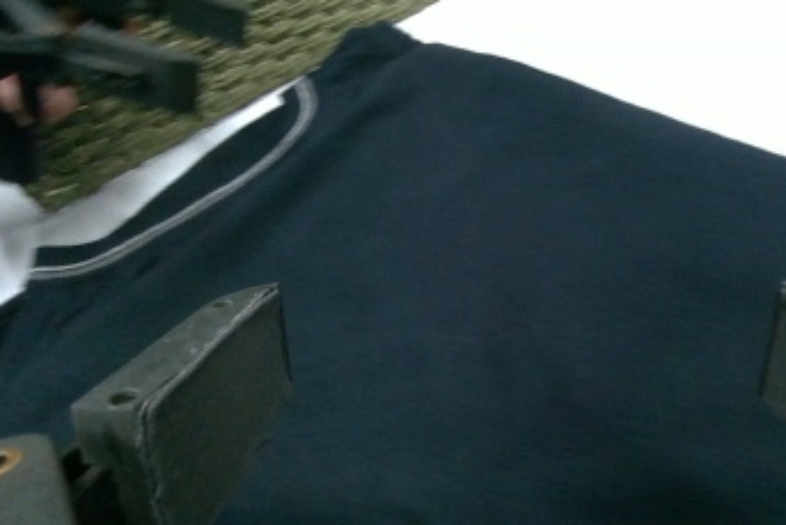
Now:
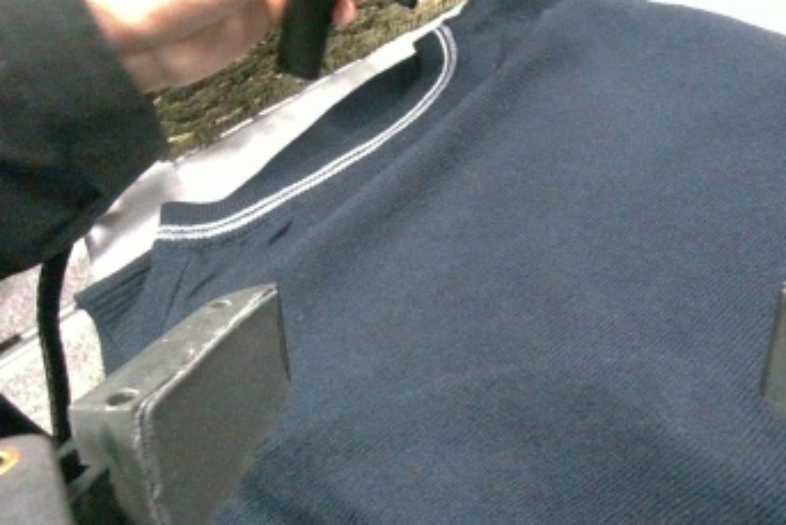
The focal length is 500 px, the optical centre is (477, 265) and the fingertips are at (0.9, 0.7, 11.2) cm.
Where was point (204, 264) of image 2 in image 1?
[74, 299]
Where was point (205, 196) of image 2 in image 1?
[78, 239]
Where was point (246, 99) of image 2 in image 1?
[127, 152]
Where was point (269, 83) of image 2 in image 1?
[148, 137]
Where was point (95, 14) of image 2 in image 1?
out of view
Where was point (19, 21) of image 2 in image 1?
out of view
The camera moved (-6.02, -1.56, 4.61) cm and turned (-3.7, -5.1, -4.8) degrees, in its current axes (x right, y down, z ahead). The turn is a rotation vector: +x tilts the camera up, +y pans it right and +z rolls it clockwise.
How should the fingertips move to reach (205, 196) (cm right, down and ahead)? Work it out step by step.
Match in image 1: (78, 239)
Lens distortion: small
Corrected for the turn = (78, 239) rotated by (3.7, 5.1, 4.8) degrees = (148, 179)
Disparity in x = 148 − 205 = -57 px
Pixels from centre = 148 − 477 = -329 px
Depth = (focal length × move right − pixels from centre × move ahead) / disparity = (500 × (-6.02) − (-329) × 4.61) / (-57) = (-3010 − (-1516.69)) / (-57) = -1493.31 / (-57) = 26.2 cm
Right of the camera ≈ -14.5 cm
Down from the camera ≈ -3.6 cm
From the fingertips = (right, down, depth) − fingertips = (-14.5, -3.6, 26.2) − (0.9, 0.7, 11.2) = (-15.4, -4.3, 15.0) cm
Between the fingers? no
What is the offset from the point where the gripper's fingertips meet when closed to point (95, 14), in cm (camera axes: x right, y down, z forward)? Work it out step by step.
Match in image 1: out of view, so can't triangulate
Depth ≈ 19.8 cm
Right of the camera ≈ -15.3 cm
Down from the camera ≈ -10.0 cm
From the fingertips = (right, down, depth) − fingertips = (-15.3, -10.0, 19.8) − (0.9, 0.7, 11.2) = (-16.2, -10.7, 8.6) cm
Between the fingers? no
